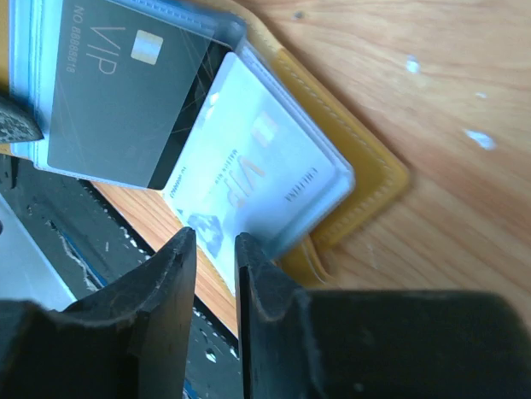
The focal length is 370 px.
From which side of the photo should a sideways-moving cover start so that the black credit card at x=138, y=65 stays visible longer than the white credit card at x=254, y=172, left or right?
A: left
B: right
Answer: B
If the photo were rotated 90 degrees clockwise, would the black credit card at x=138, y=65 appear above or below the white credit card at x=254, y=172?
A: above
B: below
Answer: A
